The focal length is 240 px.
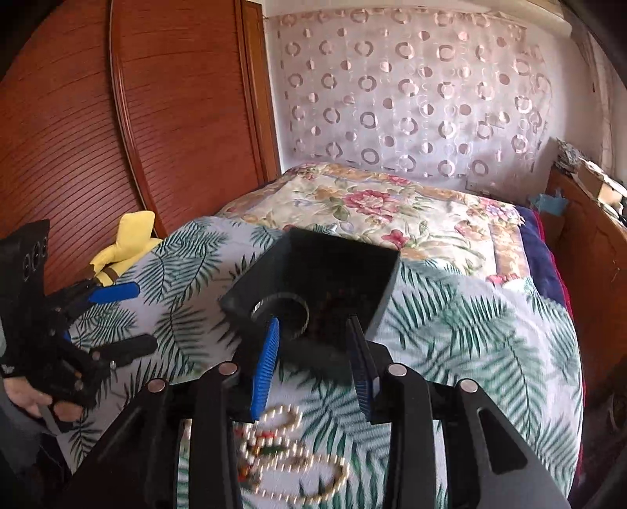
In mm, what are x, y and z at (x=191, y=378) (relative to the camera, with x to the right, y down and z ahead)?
(-118, 112, 195)

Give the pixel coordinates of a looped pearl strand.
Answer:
[298,462]

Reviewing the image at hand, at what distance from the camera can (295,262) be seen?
0.283 metres

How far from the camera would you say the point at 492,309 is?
0.714 feet

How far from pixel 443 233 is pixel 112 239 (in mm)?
1256

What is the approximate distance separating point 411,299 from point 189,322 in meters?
0.253

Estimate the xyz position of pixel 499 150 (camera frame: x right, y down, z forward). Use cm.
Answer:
(142.5, -86.9, 127.3)

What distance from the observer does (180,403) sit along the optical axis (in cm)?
6.1

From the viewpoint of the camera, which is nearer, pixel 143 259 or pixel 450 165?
pixel 143 259

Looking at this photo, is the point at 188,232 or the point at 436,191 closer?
the point at 188,232

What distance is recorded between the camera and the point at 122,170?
63.0cm

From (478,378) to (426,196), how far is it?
1102mm

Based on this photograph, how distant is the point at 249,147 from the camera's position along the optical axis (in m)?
1.180

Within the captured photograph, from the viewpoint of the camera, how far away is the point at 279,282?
266 mm

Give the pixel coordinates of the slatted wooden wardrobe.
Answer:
(118, 118)

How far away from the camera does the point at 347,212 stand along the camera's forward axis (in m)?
0.979

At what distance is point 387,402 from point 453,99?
199.8 centimetres

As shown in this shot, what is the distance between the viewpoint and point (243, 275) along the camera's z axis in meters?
0.221

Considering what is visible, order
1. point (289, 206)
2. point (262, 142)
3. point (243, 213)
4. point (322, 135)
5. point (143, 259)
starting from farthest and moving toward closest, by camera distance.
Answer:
point (322, 135) > point (262, 142) > point (289, 206) > point (243, 213) > point (143, 259)
